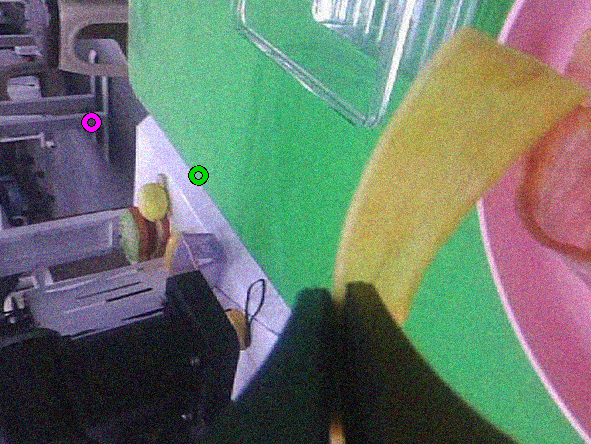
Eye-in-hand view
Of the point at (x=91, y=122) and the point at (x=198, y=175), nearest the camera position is the point at (x=198, y=175).
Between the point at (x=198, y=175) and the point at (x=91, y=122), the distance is two hundred ninety-five centimetres.
